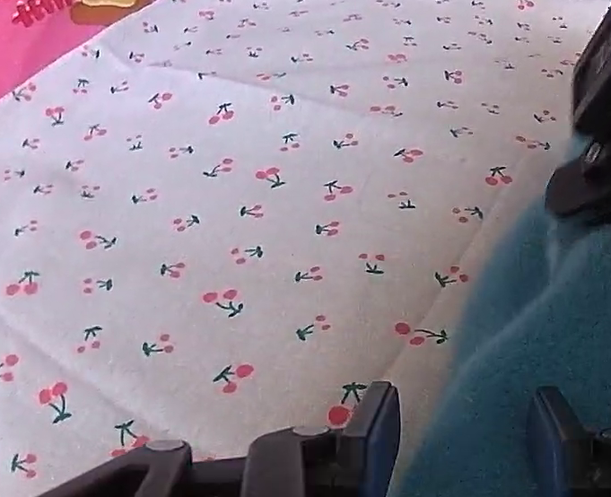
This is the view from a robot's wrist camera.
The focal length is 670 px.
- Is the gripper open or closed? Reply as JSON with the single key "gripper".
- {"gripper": "open"}
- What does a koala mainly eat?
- eucalyptus leaves
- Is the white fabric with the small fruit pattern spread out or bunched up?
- spread out
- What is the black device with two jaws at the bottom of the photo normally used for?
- gripping and picking things up
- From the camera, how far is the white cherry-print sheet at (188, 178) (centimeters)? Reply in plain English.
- The depth is 32.4 centimetres.
